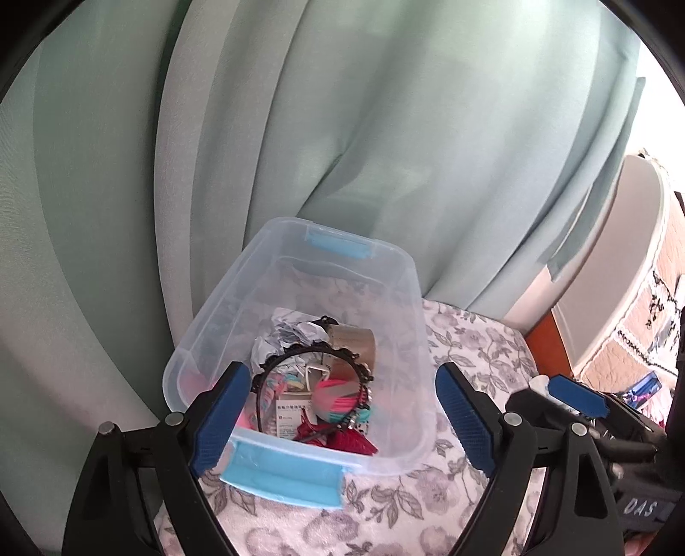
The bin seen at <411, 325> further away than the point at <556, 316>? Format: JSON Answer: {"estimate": false}
